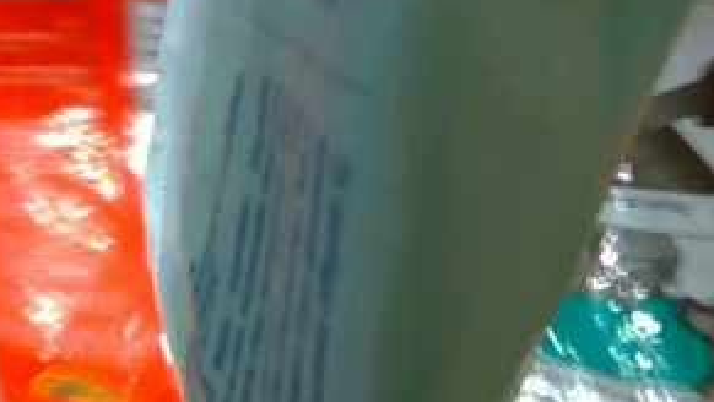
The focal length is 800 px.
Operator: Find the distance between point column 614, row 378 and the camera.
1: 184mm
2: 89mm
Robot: 1
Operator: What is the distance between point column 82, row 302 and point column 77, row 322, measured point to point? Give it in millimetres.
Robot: 6mm
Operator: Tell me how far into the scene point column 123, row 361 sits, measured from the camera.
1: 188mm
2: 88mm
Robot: 1
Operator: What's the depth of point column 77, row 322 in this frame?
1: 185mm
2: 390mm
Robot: 1
